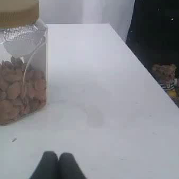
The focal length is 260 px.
Operator: Is the gripper pointing at the jar located at (3,55) tightly enough, meaning within 4 cm? Reply YES or NO.
Robot: NO
Operator: What distance along the pointing axis separates the jaws from the jar located at (3,55)? I need it in centimetres.
Robot: 20.7 cm
